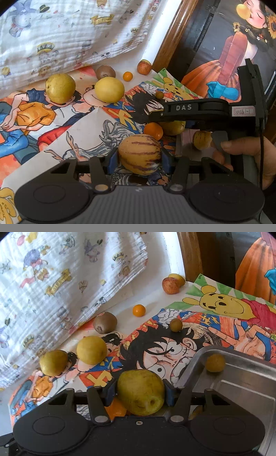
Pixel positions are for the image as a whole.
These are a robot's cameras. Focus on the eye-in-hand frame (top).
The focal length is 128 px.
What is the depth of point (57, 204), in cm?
3.9
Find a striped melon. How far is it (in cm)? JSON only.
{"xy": [140, 154], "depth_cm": 12.4}
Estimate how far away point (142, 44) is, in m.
0.53
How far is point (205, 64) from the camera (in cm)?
69.2
